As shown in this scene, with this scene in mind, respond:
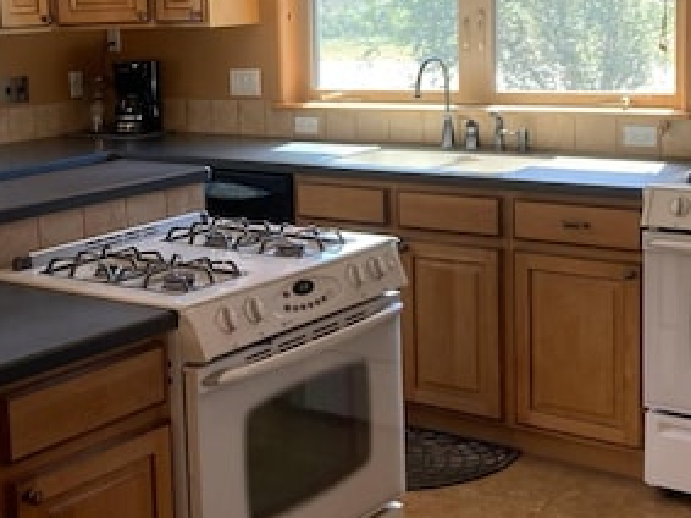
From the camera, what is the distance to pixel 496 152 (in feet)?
14.9

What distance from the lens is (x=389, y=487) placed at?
3084 mm

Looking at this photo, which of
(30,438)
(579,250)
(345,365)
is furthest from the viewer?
(579,250)

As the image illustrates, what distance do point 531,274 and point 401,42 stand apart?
4.35 feet

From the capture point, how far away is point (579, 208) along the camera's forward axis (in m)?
3.85

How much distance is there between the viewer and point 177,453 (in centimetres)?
254

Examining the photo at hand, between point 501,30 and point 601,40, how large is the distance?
378 mm

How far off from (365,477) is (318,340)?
417mm

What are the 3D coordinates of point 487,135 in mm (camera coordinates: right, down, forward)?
(511, -451, 4637)

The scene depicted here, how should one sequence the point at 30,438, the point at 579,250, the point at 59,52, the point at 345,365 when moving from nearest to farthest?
the point at 30,438 < the point at 345,365 < the point at 579,250 < the point at 59,52

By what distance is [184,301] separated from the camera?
2509 mm

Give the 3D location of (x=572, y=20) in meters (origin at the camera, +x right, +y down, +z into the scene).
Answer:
(0.80, -0.84, 4.50)

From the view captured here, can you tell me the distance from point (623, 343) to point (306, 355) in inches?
57.4

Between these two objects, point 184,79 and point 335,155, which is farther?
point 184,79

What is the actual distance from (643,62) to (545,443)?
52.4 inches

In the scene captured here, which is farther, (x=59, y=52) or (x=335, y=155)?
(x=59, y=52)

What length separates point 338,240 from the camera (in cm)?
302

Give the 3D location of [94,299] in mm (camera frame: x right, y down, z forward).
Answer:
(-519, 84, 2578)

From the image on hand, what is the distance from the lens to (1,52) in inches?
202

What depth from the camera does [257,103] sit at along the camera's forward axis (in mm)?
5255

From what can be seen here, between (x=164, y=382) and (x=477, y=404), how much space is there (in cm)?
186

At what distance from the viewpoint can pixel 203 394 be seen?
2.51 m

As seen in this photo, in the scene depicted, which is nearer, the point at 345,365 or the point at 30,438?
the point at 30,438
